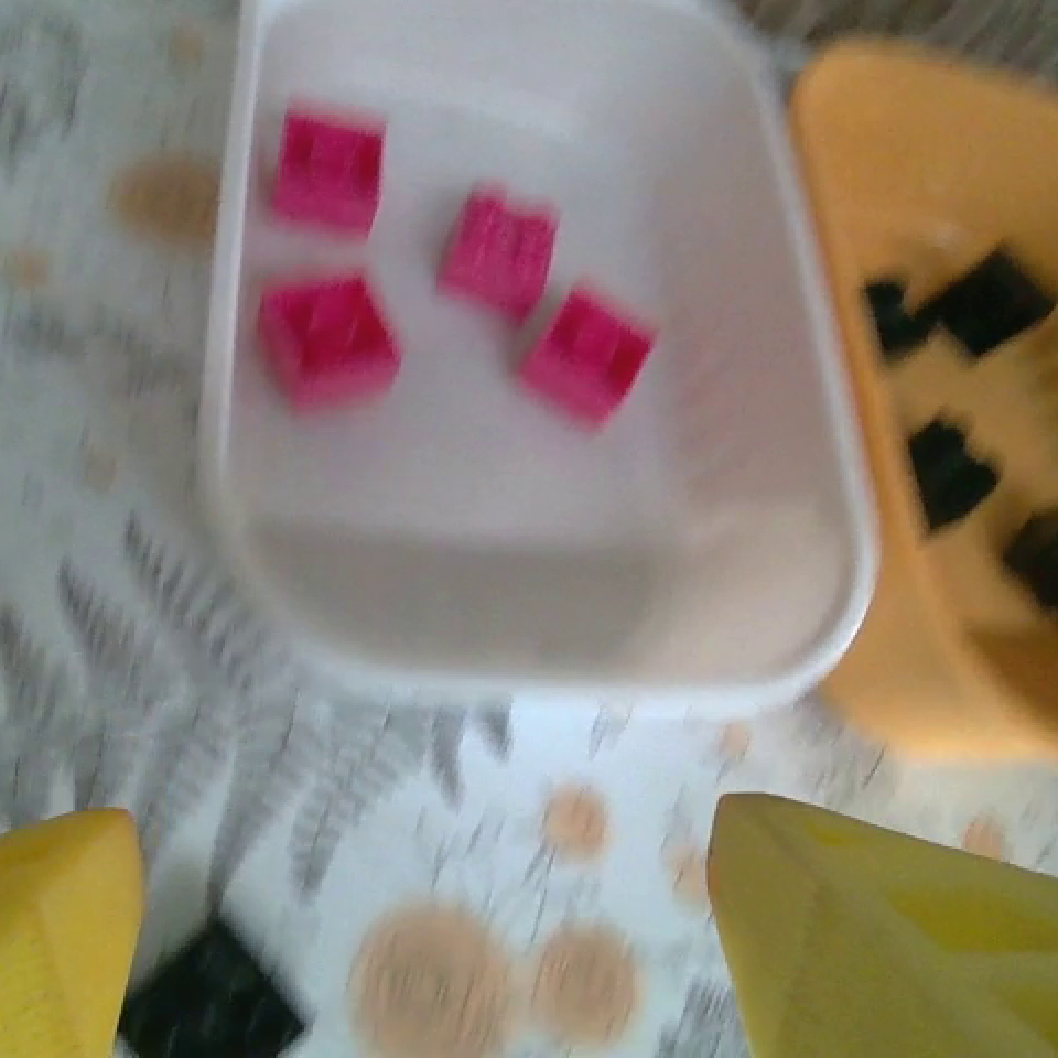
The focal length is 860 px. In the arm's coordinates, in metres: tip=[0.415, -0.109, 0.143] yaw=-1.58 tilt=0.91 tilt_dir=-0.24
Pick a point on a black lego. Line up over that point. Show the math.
Black lego: pixel (206, 1006)
Going straight down, the gripper lands at: (271, 885)
Offset right in the picture ~ -0.015 m
Offset up in the picture ~ -0.024 m
Picture right, in the arm's axes = (cos(yaw), sin(yaw)) = (cos(-1.58), sin(-1.58)) = (-0.009, -1.000)
Picture up, in the arm's axes = (-sin(yaw), cos(yaw)) = (1.000, -0.009)
Move = offset right * picture right + offset up * picture up = -0.015 * (-0.009, -1.000) + (-0.024) * (1.000, -0.009) = (-0.024, 0.015) m
Target = tip + move = (0.415, -0.109) + (-0.024, 0.015) = (0.391, -0.094) m
Distance to move = sqrt((-0.024)**2 + 0.015**2) = 0.028 m
Lined up before moving (within 0.02 m)? 0.028 >= 0.02, so no
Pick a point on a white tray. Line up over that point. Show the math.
White tray: pixel (532, 640)
Going straight down, the gripper lands at: (271, 885)
Offset right in the picture ~ 0.069 m
Offset up in the picture ~ 0.065 m
Picture right, in the arm's axes = (cos(yaw), sin(yaw)) = (cos(-1.58), sin(-1.58)) = (-0.009, -1.000)
Picture up, in the arm's axes = (-sin(yaw), cos(yaw)) = (1.000, -0.009)
Move = offset right * picture right + offset up * picture up = 0.069 * (-0.009, -1.000) + 0.065 * (1.000, -0.009) = (0.064, -0.070) m
Target = tip + move = (0.415, -0.109) + (0.064, -0.070) = (0.479, -0.179) m
Distance to move = sqrt(0.064**2 + (-0.070)**2) = 0.095 m
Lined up before moving (within 0.02 m)? 0.095 >= 0.02, so no
